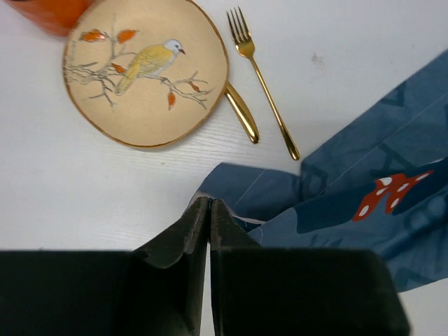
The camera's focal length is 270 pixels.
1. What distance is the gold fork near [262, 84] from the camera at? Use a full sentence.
The photo places the gold fork near [262, 84] at a depth of 14.3 inches.
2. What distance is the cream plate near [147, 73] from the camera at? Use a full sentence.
The photo places the cream plate near [147, 73] at a depth of 13.8 inches.
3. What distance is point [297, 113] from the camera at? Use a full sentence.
The photo places point [297, 113] at a depth of 14.5 inches.
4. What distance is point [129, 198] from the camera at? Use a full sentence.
The photo places point [129, 198] at a depth of 14.0 inches.
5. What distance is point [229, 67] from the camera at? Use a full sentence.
The photo places point [229, 67] at a depth of 14.3 inches.
